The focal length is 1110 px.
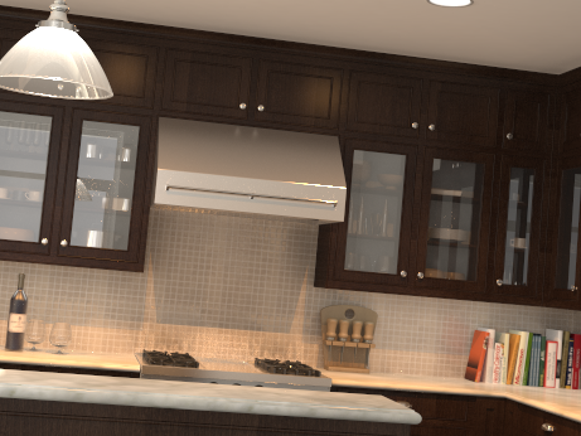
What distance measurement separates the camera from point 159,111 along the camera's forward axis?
5.60 metres

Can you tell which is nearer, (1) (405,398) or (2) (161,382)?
(2) (161,382)

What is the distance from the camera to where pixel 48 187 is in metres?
5.49

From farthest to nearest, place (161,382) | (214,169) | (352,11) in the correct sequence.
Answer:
1. (214,169)
2. (352,11)
3. (161,382)

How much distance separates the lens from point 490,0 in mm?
4585

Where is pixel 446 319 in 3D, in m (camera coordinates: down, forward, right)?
(0.56, 6.16, 0.86)

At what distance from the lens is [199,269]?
592cm

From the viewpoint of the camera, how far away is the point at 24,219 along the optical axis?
17.9 ft

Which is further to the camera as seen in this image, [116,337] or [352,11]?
[116,337]

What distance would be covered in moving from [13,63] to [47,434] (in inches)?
35.1

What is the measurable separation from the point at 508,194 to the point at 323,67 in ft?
3.94

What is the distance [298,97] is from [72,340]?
1.72 metres

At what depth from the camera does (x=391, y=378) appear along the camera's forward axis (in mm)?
5735

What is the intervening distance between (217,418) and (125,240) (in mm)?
3053

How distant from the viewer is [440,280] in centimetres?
584

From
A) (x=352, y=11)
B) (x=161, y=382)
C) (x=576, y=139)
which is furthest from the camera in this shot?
(x=576, y=139)

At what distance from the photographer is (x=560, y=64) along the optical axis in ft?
18.8

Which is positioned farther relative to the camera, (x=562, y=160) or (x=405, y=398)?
(x=562, y=160)

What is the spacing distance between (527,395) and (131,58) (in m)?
2.58

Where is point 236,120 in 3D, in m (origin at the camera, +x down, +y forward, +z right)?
(-0.50, 5.67, -0.28)

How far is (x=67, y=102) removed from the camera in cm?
552

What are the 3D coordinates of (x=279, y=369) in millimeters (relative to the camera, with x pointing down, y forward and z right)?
(752, 5562, -57)

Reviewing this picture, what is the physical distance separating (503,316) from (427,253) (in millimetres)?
694
